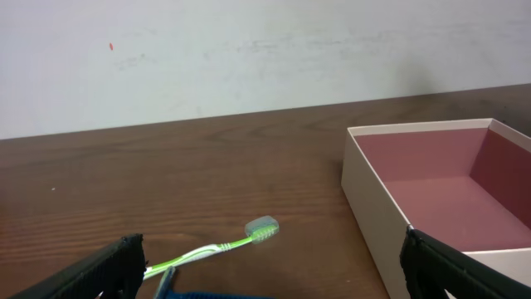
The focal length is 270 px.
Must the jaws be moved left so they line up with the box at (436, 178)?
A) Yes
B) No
B
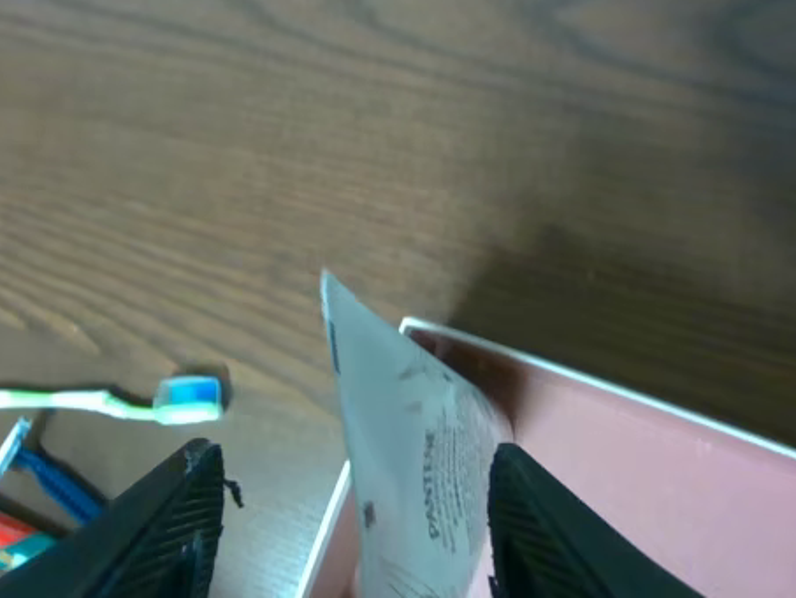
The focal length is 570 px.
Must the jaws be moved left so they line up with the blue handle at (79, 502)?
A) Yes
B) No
A
